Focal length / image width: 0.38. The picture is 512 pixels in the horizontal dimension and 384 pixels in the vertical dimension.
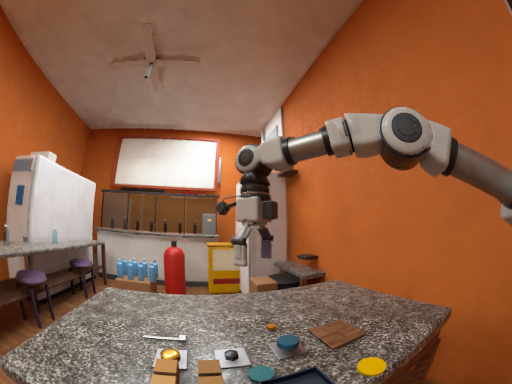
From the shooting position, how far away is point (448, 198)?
2.416ft

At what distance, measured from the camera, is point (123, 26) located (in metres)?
1.313

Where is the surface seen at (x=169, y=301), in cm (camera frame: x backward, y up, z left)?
(-82.5, -56.8, 44.9)

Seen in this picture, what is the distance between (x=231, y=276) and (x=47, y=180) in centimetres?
318.4

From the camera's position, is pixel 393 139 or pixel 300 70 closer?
pixel 393 139

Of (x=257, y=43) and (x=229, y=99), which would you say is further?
(x=229, y=99)

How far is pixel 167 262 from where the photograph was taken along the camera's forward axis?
2.533 meters

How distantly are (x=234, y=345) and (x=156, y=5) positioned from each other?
2.795m

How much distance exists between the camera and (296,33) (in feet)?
5.736

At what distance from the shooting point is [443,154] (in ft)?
0.643

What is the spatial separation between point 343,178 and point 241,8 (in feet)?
6.963

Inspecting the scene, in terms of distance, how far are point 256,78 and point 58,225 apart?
12.074ft

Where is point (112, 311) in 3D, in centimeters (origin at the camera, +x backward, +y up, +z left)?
(-56.5, -52.1, 62.6)

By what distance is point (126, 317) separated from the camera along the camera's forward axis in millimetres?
555

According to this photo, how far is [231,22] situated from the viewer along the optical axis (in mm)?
1602

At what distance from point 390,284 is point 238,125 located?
398.4 cm

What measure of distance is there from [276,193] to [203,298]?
207.4cm

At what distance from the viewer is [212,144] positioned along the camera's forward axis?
4223 millimetres

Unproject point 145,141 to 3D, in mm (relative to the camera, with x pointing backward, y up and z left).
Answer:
(-3791, 1142, 2499)

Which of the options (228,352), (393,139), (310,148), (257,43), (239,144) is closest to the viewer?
(393,139)

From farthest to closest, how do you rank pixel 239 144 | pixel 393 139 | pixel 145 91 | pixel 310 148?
pixel 239 144 > pixel 145 91 > pixel 310 148 > pixel 393 139

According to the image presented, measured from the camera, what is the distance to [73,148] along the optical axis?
285.5 cm
